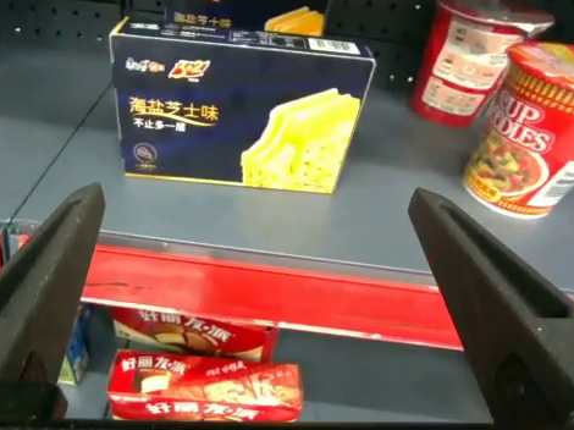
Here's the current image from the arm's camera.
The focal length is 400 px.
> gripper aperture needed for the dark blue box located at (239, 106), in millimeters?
I'd put it at 103 mm.
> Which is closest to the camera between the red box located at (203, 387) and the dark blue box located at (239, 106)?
The dark blue box is in front.
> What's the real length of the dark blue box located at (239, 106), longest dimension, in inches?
Maybe 6.1 in.
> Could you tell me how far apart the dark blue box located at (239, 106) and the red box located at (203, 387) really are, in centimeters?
Approximately 37.2 cm.
